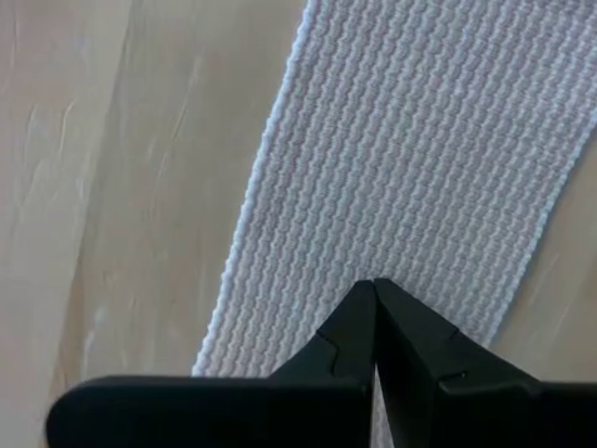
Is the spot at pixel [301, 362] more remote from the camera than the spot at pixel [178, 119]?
no
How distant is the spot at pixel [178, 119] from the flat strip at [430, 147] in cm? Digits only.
6.2
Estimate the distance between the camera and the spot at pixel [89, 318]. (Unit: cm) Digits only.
11.7
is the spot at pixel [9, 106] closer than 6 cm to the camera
no
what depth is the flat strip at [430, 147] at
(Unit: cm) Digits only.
9.5
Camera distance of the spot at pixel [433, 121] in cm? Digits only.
9.4
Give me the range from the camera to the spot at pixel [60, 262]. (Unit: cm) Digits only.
11.4
